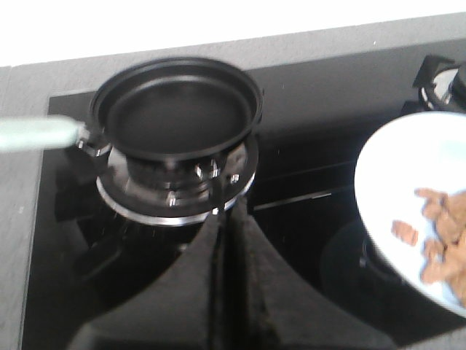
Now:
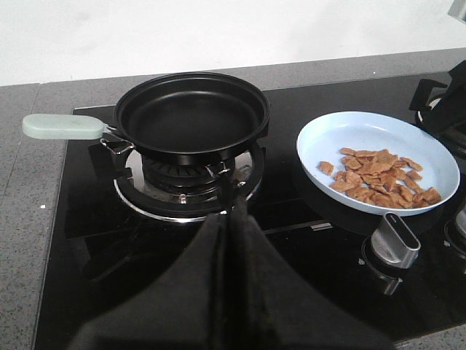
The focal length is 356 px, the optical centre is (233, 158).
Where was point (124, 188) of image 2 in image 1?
[107, 187]
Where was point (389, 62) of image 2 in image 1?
[390, 30]
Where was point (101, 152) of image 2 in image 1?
[79, 153]
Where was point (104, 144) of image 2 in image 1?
[80, 145]
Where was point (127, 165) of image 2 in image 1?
[109, 163]
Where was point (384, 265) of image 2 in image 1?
[385, 267]
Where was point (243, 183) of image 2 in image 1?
[236, 179]
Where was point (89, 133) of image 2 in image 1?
[61, 140]
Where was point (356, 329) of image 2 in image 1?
on the gripper
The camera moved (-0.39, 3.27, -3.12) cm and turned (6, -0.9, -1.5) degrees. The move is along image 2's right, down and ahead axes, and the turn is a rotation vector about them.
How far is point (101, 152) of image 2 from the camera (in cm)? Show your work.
In image 1: (79, 153)
Lens distortion: small
Corrected for the turn = (79, 153) rotated by (-6, 0.9, 1.5) degrees = (85, 186)
Shift in y = 186 - 152 = 34 px
Pixels from centre = 186 - 158 = 28 px
Depth = (focal length * move down - pixels from centre * move ahead) / shift = (356 * 3.27 - 28 * (-3.12)) / 34 = (1164.12 - (-87.36)) / 34 = 1251.48 / 34 = 36.8 cm
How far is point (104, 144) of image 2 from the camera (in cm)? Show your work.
In image 1: (80, 145)
Lens distortion: small
Corrected for the turn = (80, 145) rotated by (-6, 0.9, 1.5) degrees = (86, 178)
Shift in y = 178 - 144 = 34 px
Pixels from centre = 178 - 158 = 20 px
Depth = (focal length * move down - pixels from centre * move ahead) / shift = (356 * 3.27 - 20 * (-3.12)) / 34 = (1164.12 - (-62.4)) / 34 = 1226.52 / 34 = 36.1 cm
